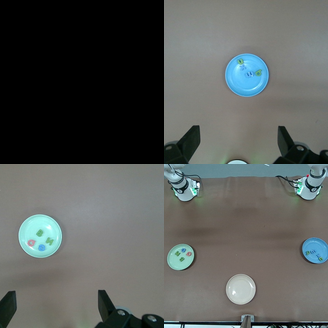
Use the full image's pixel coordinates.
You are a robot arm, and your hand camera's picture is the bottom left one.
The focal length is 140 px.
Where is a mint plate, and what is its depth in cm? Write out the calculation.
Position in the image: (40, 221)
Endpoints: (18, 236), (62, 236)
Size in the image = 62 - 18 = 44 px
Actual size ≈ 20.0 cm
Distance = focal length × actual size / size in the image = 140 × 20.0 / 44 = 63.6 cm
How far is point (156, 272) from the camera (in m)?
0.67
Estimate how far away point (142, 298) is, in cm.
68.6
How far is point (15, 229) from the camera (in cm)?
65.9
